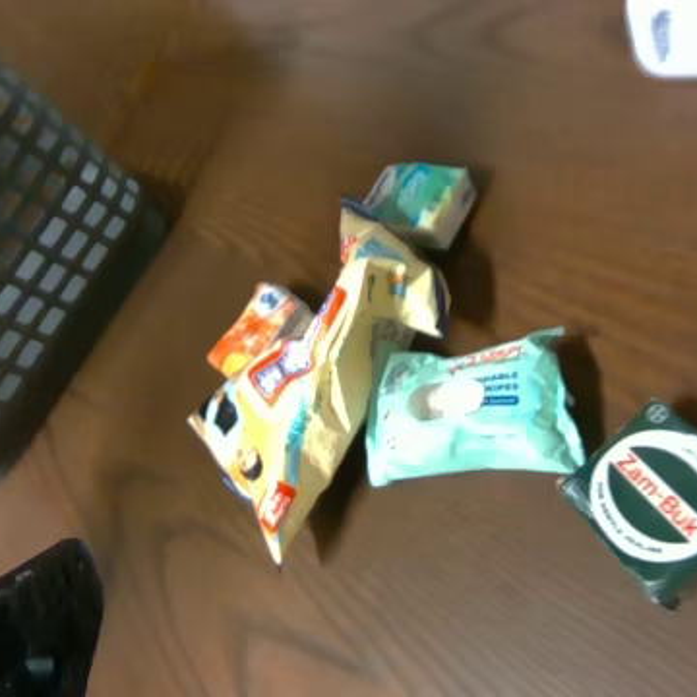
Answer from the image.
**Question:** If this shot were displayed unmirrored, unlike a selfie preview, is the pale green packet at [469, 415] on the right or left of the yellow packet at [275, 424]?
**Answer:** right

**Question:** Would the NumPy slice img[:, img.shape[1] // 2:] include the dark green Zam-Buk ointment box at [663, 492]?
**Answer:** yes

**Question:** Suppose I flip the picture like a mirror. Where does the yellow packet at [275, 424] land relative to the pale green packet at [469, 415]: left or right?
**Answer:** right

